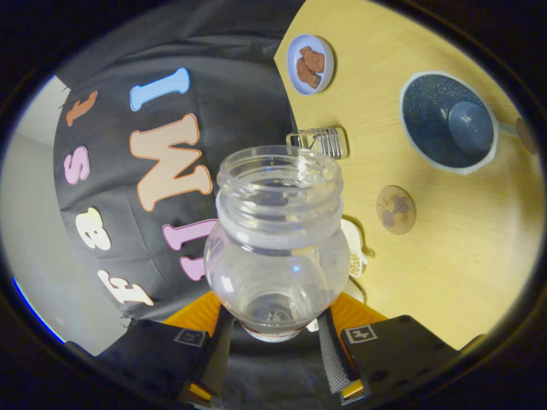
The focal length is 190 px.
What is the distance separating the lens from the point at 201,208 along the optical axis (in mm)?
671

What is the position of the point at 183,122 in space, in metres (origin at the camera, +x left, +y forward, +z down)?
(0.346, 0.590, -0.367)

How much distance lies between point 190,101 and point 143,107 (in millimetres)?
227

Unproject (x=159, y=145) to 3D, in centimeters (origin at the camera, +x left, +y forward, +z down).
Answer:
(43.9, 59.0, -26.7)

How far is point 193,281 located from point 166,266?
145 mm

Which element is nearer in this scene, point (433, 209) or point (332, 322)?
point (332, 322)

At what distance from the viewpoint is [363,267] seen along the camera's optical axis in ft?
1.137

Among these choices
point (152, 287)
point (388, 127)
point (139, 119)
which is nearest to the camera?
point (388, 127)

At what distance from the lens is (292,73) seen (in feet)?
1.213

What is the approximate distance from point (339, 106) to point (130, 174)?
2.516 feet

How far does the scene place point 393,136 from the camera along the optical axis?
0.209m

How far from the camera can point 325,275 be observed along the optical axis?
0.078 m

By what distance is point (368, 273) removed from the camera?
0.339m

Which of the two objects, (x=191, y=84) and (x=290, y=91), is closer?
(x=290, y=91)

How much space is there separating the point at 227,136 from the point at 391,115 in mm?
569

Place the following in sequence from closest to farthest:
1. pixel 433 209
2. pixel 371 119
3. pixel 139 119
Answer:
pixel 433 209 → pixel 371 119 → pixel 139 119

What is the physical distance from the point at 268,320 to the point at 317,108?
0.461 meters

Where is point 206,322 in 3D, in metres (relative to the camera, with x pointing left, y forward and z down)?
(0.038, 0.080, 0.075)

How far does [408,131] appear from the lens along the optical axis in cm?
9.3

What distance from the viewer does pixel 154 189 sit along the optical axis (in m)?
0.622

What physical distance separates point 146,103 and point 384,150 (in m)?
0.867

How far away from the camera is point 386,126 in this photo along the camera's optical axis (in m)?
0.214

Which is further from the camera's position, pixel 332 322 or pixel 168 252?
pixel 168 252
